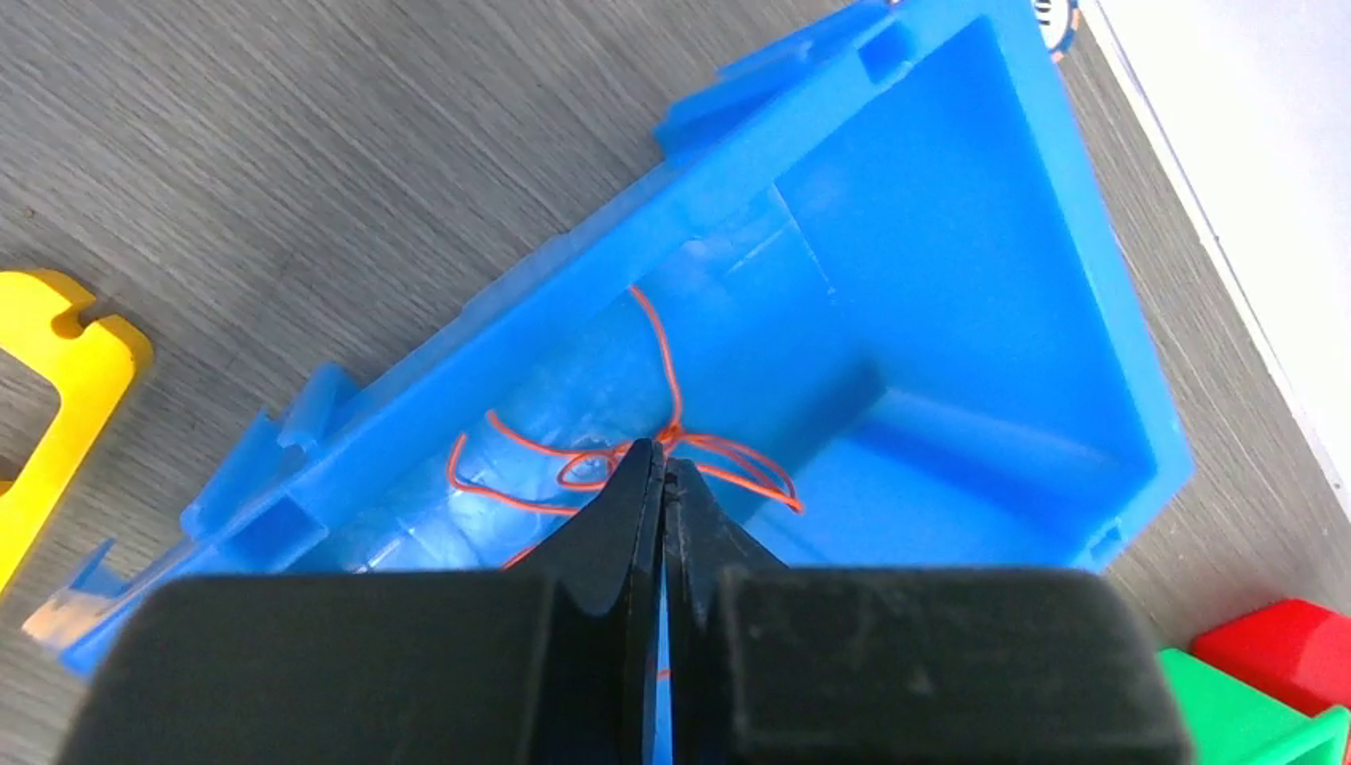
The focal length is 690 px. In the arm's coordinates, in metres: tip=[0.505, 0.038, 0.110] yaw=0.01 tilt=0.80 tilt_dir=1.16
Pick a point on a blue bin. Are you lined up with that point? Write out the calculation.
Blue bin: pixel (861, 239)
Spot straight below the gripper: (560, 399)
Gap right in the picture ≈ 0.089 m
Gap up in the picture ≈ 0.052 m
Picture right, in the arm's axes = (cos(yaw), sin(yaw)) = (cos(0.01), sin(0.01)) = (1.000, 0.010)
Picture up, in the arm's axes = (-sin(yaw), cos(yaw)) = (-0.010, 1.000)
Move = gap right × picture right + gap up × picture up = 0.089 × (1.000, 0.010) + 0.052 × (-0.010, 1.000) = (0.088, 0.053) m
New position = tip + move = (0.505, 0.038) + (0.088, 0.053) = (0.593, 0.091) m
Distance to move = √(0.088² + 0.053²) = 0.103 m
Lined up (within 0.02 m)? 0.103 ≥ 0.02, so no
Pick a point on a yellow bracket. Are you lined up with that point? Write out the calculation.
Yellow bracket: pixel (91, 359)
Spot straight below the gripper: (560, 399)
Gap right in the picture ≈ -0.122 m
Gap up in the picture ≈ 0.019 m
Picture right, in the arm's axes = (cos(yaw), sin(yaw)) = (cos(0.01), sin(0.01)) = (1.000, 0.010)
Picture up, in the arm's axes = (-sin(yaw), cos(yaw)) = (-0.010, 1.000)
Move = gap right × picture right + gap up × picture up = -0.122 × (1.000, 0.010) + 0.019 × (-0.010, 1.000) = (-0.122, 0.018) m
New position = tip + move = (0.505, 0.038) + (-0.122, 0.018) = (0.383, 0.056) m
Distance to move = √((-0.122)² + 0.018²) = 0.123 m
Lined up (within 0.02 m)? 0.123 ≥ 0.02, so no
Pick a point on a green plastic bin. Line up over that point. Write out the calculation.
Green plastic bin: pixel (1249, 732)
Spot straight below the gripper: (560, 399)
Gap right in the picture ≈ 0.315 m
Gap up in the picture ≈ -0.173 m
Picture right, in the arm's axes = (cos(yaw), sin(yaw)) = (cos(0.01), sin(0.01)) = (1.000, 0.010)
Picture up, in the arm's axes = (-sin(yaw), cos(yaw)) = (-0.010, 1.000)
Move = gap right × picture right + gap up × picture up = 0.315 × (1.000, 0.010) + (-0.173) × (-0.010, 1.000) = (0.317, -0.170) m
New position = tip + move = (0.505, 0.038) + (0.317, -0.170) = (0.822, -0.132) m
Distance to move = √(0.317² + (-0.170)²) = 0.360 m
Already lined up (within 0.02 m)? 0.360 ≥ 0.02, so no
